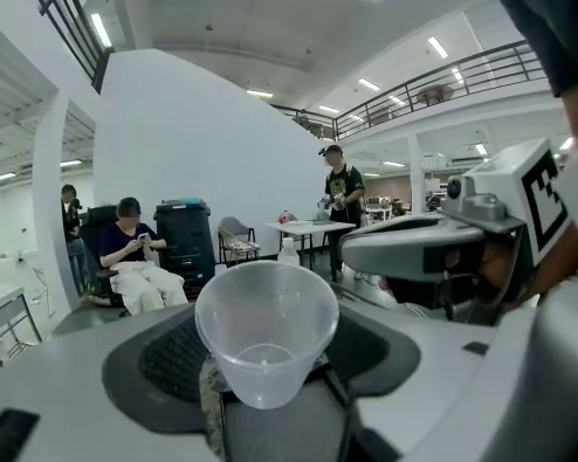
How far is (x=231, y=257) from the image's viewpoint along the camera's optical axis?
2469 millimetres

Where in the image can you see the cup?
(266, 322)

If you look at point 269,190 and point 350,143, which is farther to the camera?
point 350,143

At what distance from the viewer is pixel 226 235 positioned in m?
1.837

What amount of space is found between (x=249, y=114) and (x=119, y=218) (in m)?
2.436

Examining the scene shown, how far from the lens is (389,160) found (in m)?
5.876

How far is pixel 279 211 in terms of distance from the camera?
2930 millimetres

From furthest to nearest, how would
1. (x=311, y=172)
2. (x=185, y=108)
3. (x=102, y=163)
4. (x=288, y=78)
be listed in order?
(x=288, y=78)
(x=311, y=172)
(x=185, y=108)
(x=102, y=163)

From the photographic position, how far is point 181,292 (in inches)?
40.55

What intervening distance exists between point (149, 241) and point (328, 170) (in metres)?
3.247

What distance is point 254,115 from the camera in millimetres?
2492

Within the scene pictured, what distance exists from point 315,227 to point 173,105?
2.572 m

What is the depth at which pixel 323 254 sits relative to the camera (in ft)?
10.928

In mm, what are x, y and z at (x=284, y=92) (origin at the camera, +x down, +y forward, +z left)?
(-5854, 6294, -3)

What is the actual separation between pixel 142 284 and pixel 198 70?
3100mm

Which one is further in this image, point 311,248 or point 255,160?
point 311,248

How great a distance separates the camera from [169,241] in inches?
59.13

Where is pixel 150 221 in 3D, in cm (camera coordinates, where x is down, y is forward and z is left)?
(-10.2, 192.1, 183.8)
